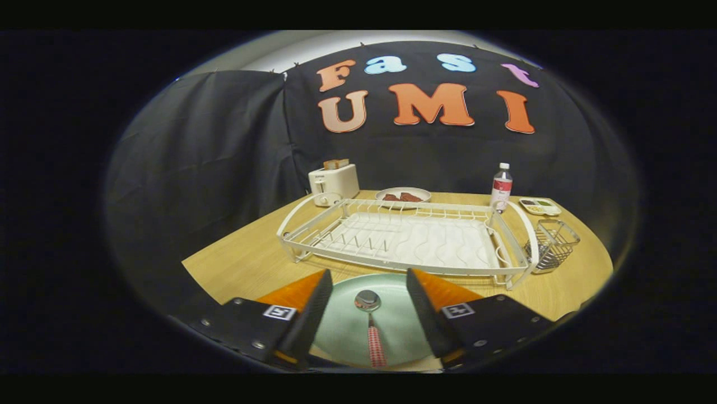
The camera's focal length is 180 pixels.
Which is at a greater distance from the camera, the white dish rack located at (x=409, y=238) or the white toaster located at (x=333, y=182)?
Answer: white toaster
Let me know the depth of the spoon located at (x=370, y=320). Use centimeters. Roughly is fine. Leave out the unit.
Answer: 19
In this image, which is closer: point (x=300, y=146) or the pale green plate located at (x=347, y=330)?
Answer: pale green plate located at (x=347, y=330)
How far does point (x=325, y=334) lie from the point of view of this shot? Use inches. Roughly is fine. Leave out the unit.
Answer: 7
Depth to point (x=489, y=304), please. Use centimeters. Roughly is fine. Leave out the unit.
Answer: 7
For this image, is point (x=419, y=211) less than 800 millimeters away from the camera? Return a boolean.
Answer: True
